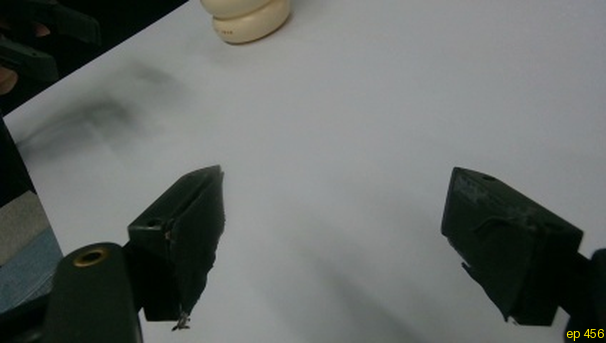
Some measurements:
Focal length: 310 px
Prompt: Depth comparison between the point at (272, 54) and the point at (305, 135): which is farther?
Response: The point at (272, 54).

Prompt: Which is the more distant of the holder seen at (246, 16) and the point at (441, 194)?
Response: The holder seen at (246, 16).

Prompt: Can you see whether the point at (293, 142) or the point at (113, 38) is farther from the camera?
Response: The point at (113, 38).

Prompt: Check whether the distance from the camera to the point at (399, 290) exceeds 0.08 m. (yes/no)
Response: Yes.

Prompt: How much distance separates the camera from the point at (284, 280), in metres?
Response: 0.179 m.

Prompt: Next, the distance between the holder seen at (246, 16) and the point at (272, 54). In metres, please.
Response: 0.058 m.

